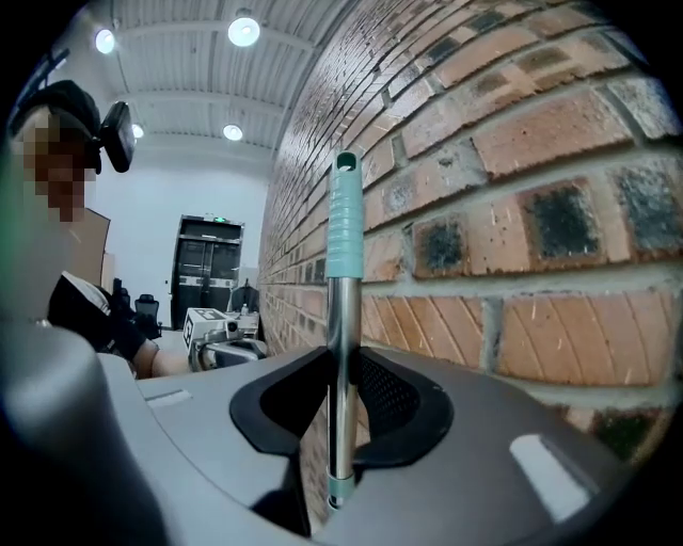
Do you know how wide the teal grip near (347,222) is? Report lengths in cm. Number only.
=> 2.3
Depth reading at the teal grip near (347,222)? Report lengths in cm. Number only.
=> 10.5
